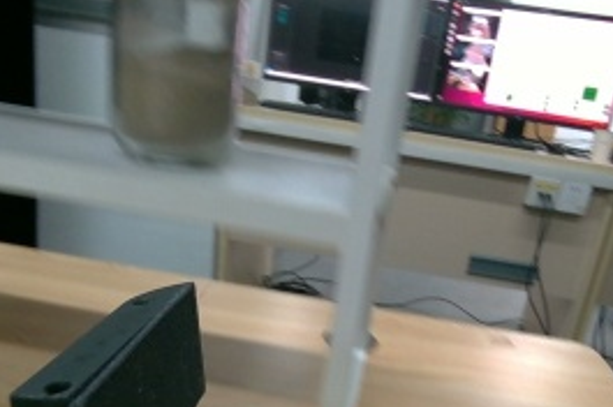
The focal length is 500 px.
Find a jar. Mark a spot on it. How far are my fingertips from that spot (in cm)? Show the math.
Where the fingertips would meet: at (408, 302), depth ≈ 11.2 cm
Jar: at (174, 95), depth ≈ 22.0 cm
Forward = object depth - fingertip depth = 22.0 - 11.2 = 10.8 cm
Right of the fingertips ≈ -9.4 cm
Down from the fingertips ≈ -8.4 cm
Total distance = sqrt(forward^2 + right^2 + down^2) = sqrt(10.8^2 + (-9.4)^2 + (-8.4)^2) = 16.6 cm
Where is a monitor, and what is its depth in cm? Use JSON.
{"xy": [535, 58], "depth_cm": 162.5}
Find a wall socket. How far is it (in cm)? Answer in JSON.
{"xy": [563, 195], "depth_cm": 138.0}
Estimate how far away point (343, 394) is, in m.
0.184
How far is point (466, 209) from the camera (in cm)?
142.3
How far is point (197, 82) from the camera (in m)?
0.223
